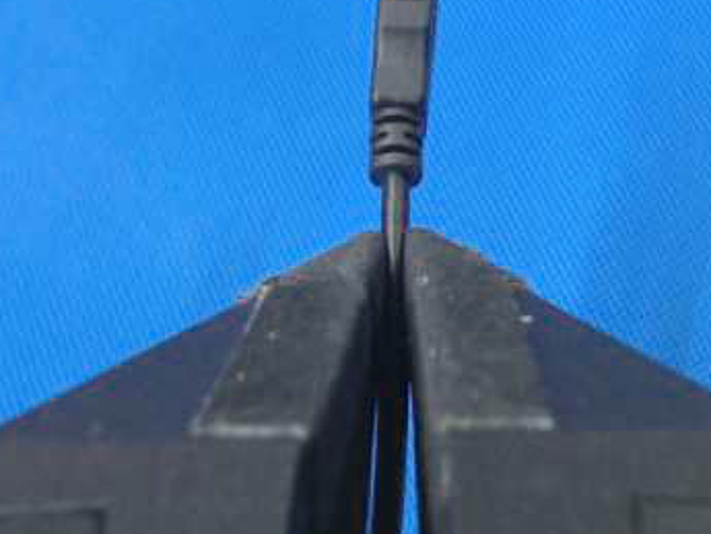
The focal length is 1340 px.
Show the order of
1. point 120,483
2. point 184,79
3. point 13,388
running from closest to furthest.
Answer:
point 120,483, point 13,388, point 184,79

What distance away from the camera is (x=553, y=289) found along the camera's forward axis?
0.233 meters

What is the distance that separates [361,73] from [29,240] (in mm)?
68

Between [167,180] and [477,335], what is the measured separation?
147 mm

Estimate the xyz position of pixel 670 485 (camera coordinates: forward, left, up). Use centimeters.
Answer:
(7.5, -1.8, -1.2)

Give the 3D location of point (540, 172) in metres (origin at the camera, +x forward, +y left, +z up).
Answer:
(0.242, -0.034, 0.017)

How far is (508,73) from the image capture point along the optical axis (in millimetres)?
251

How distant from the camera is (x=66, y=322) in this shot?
0.234 m

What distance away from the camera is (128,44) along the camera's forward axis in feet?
0.844

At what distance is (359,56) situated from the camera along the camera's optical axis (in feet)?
0.833

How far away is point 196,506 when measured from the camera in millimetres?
74

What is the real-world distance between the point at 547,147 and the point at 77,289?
8.8 cm

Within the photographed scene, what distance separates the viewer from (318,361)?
0.332ft

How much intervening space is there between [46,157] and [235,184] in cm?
3.6

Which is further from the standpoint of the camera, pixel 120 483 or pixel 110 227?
pixel 110 227

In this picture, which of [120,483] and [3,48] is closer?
[120,483]

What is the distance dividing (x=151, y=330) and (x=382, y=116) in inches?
3.36

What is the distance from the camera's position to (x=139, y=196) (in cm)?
24.4

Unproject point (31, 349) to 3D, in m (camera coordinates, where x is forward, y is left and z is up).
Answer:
(0.233, 0.055, -0.014)

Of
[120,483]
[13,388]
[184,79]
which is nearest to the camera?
[120,483]

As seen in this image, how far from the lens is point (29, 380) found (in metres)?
0.230
